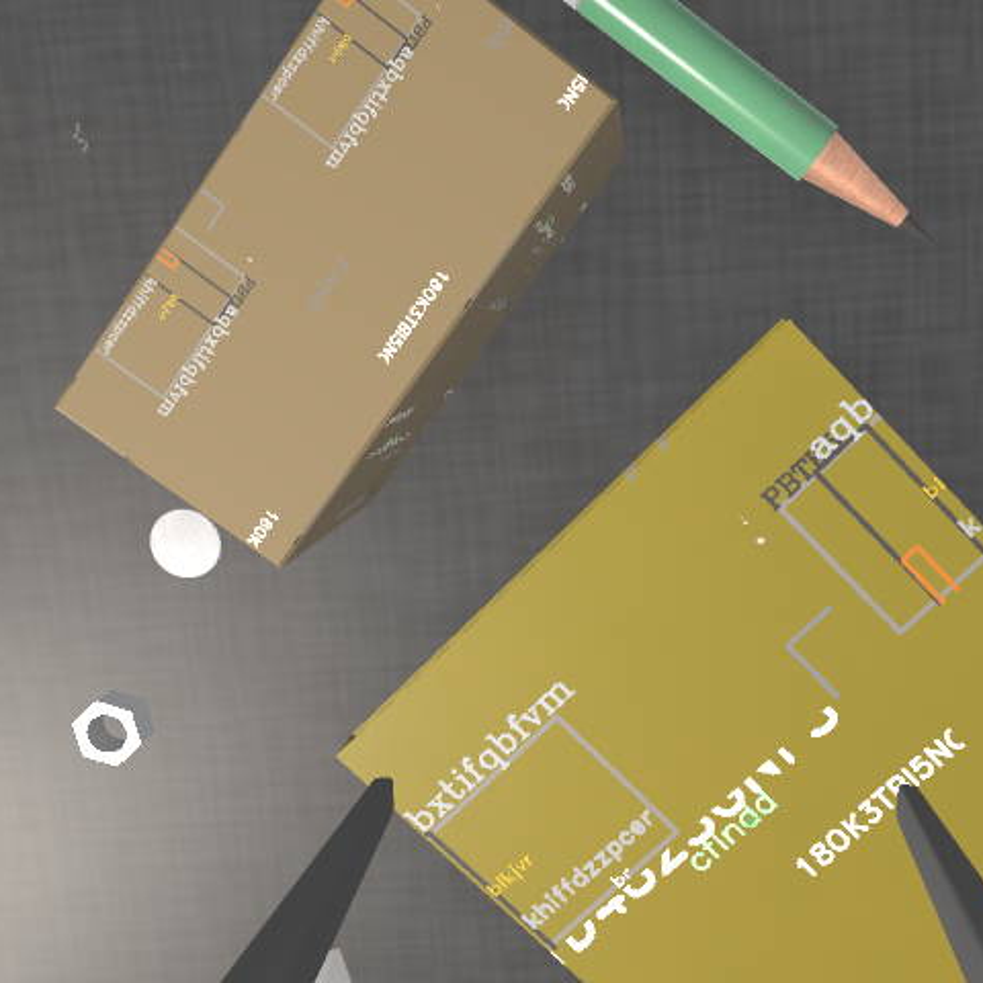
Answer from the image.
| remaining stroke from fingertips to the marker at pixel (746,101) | 0.103 m. |
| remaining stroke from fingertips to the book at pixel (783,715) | 0.100 m. |
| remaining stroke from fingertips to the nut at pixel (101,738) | 0.107 m. |
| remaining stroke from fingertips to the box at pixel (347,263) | 0.047 m. |
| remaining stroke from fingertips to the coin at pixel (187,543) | 0.111 m. |
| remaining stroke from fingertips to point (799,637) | 0.100 m. |
